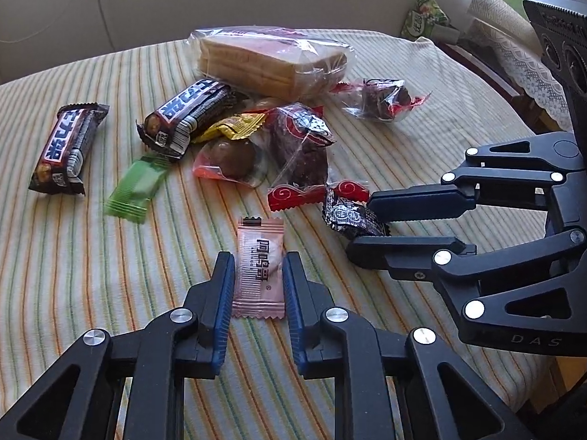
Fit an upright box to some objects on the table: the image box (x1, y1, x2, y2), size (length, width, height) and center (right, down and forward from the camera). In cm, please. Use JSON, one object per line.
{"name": "round brown candy", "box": [207, 137, 256, 179], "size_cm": [2.5, 1.7, 1.6], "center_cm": [-3.4, -3.3, 15.5]}

